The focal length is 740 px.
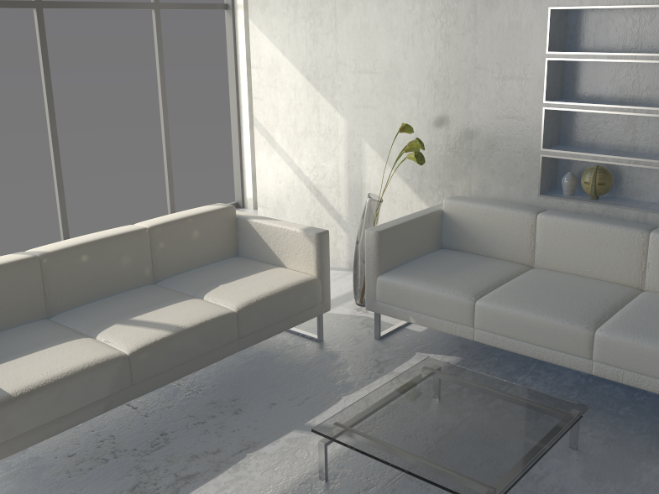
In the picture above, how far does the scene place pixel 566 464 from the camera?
279 centimetres

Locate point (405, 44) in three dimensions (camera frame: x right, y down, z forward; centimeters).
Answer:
(44, -119, 433)

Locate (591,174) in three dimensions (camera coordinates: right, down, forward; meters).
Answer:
(1.37, -0.38, 3.85)

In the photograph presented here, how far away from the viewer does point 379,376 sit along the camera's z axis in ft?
11.5

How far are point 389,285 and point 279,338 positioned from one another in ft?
2.19

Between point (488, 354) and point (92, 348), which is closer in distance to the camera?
point (92, 348)

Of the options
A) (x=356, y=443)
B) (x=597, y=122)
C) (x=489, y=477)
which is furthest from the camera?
(x=597, y=122)

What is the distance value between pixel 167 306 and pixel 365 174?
182 centimetres

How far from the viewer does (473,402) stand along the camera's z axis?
287cm

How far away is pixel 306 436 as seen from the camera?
3.02 metres

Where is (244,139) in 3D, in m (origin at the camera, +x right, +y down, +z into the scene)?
(-0.74, -0.94, 6.53)

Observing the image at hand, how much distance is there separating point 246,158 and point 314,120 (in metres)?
1.76

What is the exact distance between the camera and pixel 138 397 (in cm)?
337

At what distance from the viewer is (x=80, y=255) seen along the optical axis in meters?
3.40

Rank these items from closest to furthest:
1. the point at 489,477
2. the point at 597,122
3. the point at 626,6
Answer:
the point at 489,477 → the point at 626,6 → the point at 597,122

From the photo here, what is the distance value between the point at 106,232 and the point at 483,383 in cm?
188

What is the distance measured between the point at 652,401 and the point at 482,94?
1.83m

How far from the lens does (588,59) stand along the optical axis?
12.0ft

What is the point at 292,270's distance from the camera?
387 cm

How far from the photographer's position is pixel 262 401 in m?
3.31

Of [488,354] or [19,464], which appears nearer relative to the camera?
[19,464]

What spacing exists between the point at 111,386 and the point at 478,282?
1.75 meters
